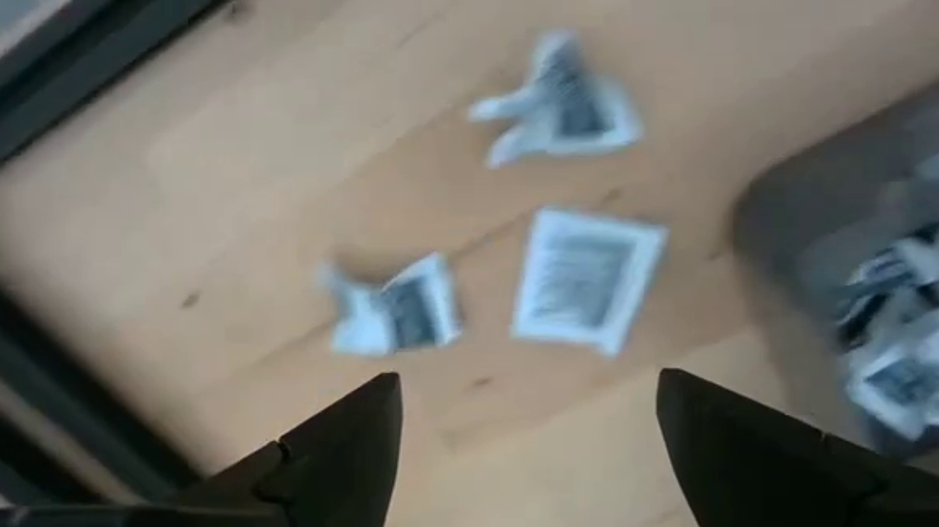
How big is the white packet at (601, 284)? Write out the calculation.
Physical span ≈ 5.0 cm
Endpoints: (525, 268), (644, 293)
Apparent span = √((644 − 525)² + (293 − 268)²) = 122 px
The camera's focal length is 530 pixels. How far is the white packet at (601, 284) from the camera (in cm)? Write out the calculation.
Depth = focal length × physical span / apparent span = 530 × 5.0 / 122 = 21.7 cm
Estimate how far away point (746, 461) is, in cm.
7.6
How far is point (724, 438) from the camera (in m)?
0.081
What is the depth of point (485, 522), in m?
0.278
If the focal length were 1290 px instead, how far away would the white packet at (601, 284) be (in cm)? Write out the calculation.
Depth = focal length × physical span / apparent span = 1290 × 5.0 / 122 = 52.9 cm
